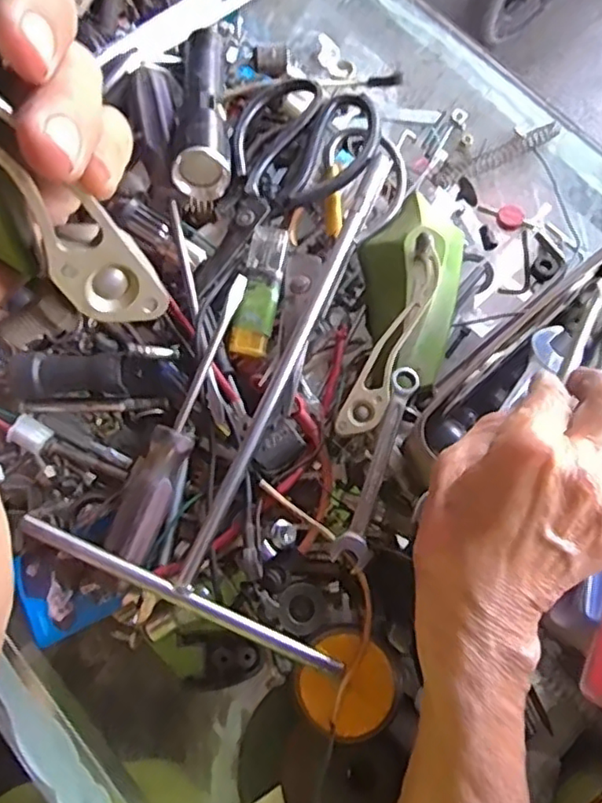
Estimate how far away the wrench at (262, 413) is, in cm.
36.1
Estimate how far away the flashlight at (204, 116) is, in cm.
40.4
